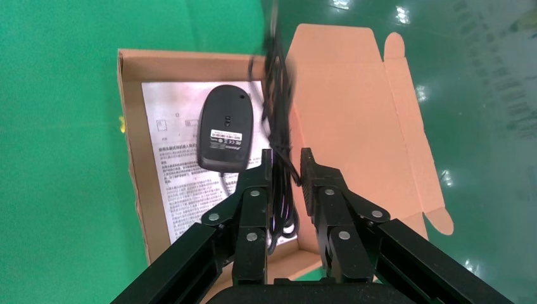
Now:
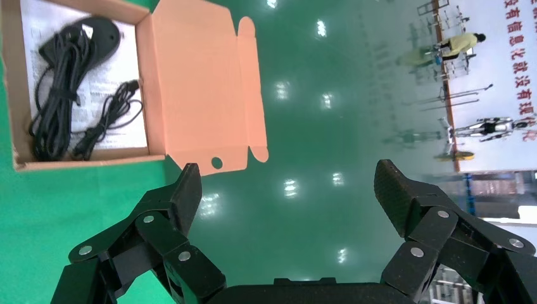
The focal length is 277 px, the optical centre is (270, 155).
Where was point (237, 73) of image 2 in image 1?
[394, 112]
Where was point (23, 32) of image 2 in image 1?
[149, 129]
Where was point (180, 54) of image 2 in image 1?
[325, 107]
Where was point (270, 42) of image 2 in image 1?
[420, 56]
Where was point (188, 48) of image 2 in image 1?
[332, 96]
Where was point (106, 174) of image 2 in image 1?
hidden
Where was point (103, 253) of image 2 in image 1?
on the gripper
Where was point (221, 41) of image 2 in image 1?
[368, 74]
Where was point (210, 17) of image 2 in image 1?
[350, 46]
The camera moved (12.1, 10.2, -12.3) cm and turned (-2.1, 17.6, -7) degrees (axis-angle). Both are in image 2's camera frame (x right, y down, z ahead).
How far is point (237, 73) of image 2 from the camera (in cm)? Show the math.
In image 1: (394, 112)
Lens distortion: small
With the camera's turn undone = (394, 112) rotated by (2.1, -17.6, 7) degrees = (307, 115)
Disparity in x = 307 − 237 = 70 px
Pixels from centre = 307 − 270 = 37 px
Depth = (focal length × move right − pixels from centre × move ahead) / disparity = (277 × 12.1 − 37 × (-12.3)) / 70 = (3351.7 − (-455.1)) / 70 = 3806.8 / 70 = 54.4 cm
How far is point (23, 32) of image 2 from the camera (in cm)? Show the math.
In image 1: (149, 129)
Lens distortion: small
With the camera's turn undone = (149, 129) rotated by (2.1, -17.6, 7) degrees = (33, 88)
Disparity in y = 88 − 32 = 56 px
Pixels from centre = 88 − 155 = -67 px
Depth = (focal length × move down − pixels from centre × move ahead) / disparity = (277 × 10.2 − (-67) × (-12.3)) / 56 = (2825.4 − 824.1) / 56 = 2001.3 / 56 = 35.7 cm
